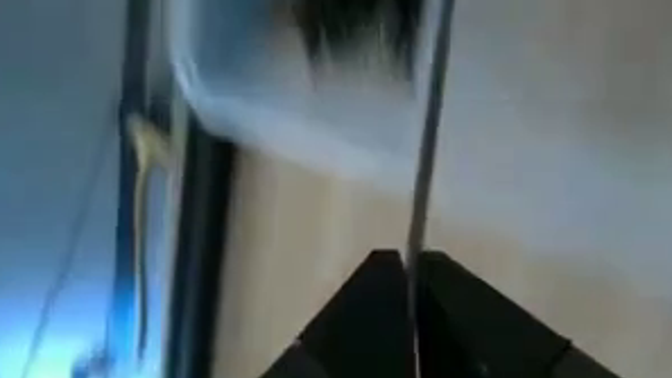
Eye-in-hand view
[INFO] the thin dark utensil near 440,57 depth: 11.0 inches
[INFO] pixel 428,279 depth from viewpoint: 3.7 inches
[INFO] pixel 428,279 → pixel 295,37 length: 9.3 inches
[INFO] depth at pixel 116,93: 61.0 inches
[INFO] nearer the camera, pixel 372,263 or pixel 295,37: pixel 372,263
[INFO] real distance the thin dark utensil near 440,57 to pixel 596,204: 3.1 inches
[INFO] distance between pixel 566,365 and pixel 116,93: 61.9 inches
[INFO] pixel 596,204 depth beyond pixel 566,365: 7.5 inches
